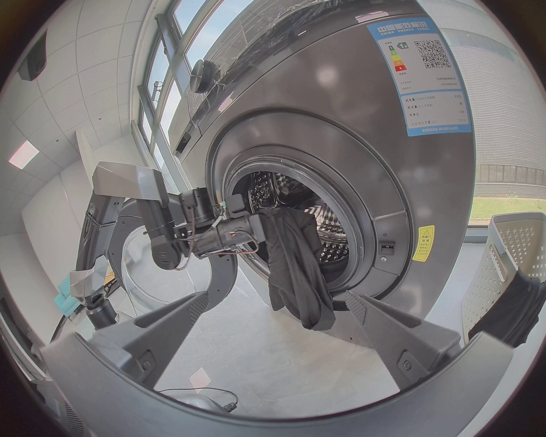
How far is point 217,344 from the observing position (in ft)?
1.80

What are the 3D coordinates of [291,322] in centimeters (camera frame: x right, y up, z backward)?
(8.2, -45.3, -56.0)

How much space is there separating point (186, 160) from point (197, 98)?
199 millimetres

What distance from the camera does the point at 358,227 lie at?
0.18 metres

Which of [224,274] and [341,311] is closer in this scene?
[341,311]

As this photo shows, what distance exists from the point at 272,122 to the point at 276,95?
3.5 centimetres

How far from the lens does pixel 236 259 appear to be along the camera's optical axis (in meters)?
0.47

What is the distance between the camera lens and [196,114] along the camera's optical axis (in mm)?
225

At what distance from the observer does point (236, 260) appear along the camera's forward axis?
1.527 ft

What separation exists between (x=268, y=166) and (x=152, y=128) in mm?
3005

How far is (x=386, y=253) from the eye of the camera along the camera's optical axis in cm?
17.1

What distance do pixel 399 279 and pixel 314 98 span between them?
0.27 metres

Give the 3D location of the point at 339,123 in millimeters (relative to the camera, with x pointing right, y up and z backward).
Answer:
(67, 96, -125)

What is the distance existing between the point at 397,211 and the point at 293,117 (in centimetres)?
16.0

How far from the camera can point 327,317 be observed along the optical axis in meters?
0.27

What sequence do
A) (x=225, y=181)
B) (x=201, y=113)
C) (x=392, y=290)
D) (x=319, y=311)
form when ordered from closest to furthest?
1. (x=392, y=290)
2. (x=201, y=113)
3. (x=319, y=311)
4. (x=225, y=181)

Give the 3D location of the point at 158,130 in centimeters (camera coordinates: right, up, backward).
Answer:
(-191.9, 147.4, -186.3)

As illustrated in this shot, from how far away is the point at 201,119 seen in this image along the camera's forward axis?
0.23m

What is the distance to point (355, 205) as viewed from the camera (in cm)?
17.2

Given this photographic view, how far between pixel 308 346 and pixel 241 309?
16.04 inches

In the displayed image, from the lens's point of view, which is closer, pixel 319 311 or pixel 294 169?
pixel 294 169

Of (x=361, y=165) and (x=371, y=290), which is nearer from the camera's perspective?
(x=361, y=165)

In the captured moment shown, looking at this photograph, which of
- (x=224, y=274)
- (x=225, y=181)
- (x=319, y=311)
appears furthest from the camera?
(x=224, y=274)
